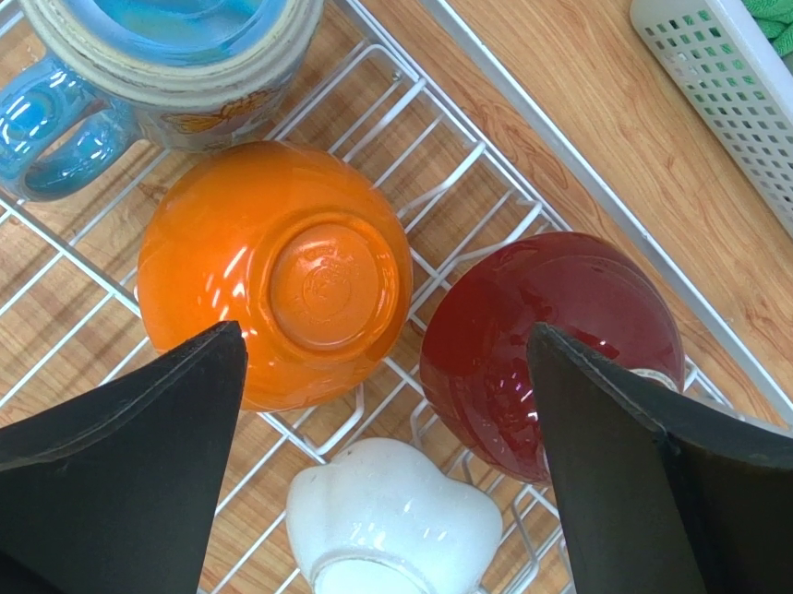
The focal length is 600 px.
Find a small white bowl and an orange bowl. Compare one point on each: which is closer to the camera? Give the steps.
Small white bowl: pixel (394, 528), depth ≈ 23.6 cm
Orange bowl: pixel (275, 247), depth ≈ 20.0 cm
Comparison: 20.0 < 23.6
Closer to the camera: orange bowl
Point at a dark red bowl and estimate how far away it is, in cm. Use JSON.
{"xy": [558, 279], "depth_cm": 23.8}
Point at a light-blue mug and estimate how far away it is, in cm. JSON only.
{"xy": [173, 18], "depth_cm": 15.9}
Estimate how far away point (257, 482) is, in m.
0.331
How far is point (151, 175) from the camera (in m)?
0.307
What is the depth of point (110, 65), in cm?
15.5
